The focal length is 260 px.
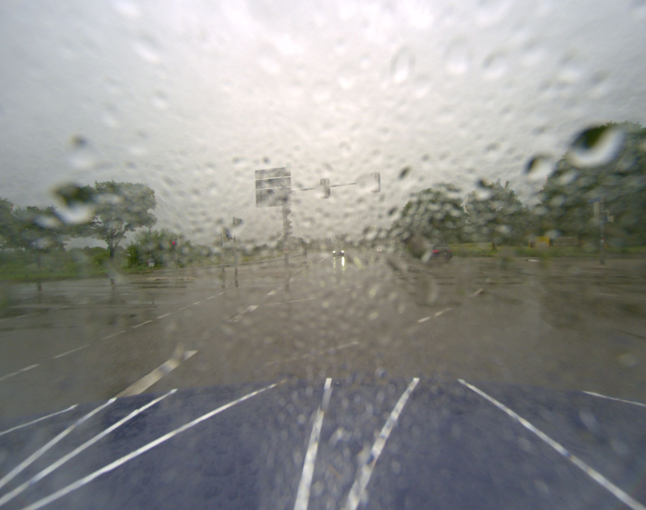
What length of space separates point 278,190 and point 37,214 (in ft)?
93.8

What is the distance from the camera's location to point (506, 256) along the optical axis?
2584 centimetres

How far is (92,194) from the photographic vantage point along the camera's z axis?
25.1 metres

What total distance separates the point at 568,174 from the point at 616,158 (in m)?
3.22

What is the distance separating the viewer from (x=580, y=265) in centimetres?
1481

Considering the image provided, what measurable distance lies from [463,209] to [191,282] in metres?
39.0

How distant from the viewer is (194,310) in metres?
7.44

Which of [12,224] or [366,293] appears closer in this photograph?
[366,293]

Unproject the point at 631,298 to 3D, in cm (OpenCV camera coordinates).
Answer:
(835, 117, 678)

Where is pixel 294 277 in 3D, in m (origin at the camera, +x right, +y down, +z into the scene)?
(-1.49, 1.23, 14.01)

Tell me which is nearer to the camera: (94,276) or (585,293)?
(585,293)

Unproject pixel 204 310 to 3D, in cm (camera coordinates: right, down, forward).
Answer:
(-330, 155, 733)

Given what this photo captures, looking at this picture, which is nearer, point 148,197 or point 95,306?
point 95,306

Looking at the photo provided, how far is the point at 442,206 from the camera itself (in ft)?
129

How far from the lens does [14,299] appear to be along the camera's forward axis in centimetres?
1082

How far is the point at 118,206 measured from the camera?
2560 cm

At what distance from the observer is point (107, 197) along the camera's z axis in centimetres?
2556

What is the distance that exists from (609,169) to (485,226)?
1300 cm

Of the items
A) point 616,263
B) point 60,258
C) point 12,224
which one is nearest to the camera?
point 616,263

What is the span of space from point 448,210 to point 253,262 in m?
29.7

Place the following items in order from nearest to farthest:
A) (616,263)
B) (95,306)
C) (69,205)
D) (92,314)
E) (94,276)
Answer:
(92,314), (95,306), (616,263), (94,276), (69,205)

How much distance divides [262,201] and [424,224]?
1244 inches

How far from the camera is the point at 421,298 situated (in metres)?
7.75
